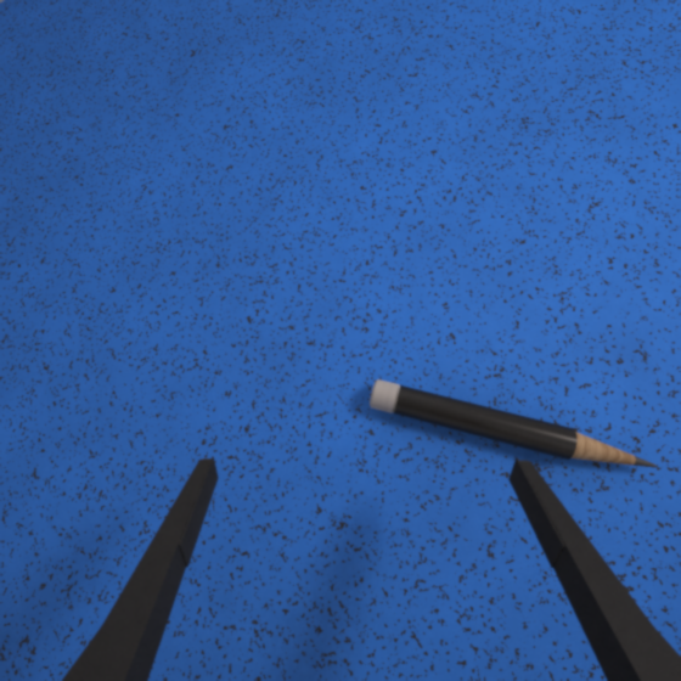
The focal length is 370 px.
[request] what is distance of the marker at (495,425) to the camera
(Unit: cm) Digits only.
[reply] 17.1
[request] Which has the lower depth value, the surface at (521,236) or the surface at (37,224)?
[reply] surface at (521,236)
[request] Tell me how far into the scene the surface at (522,563) sits, measured from the camera. (Unit: cm) Digits only.
[reply] 16.6
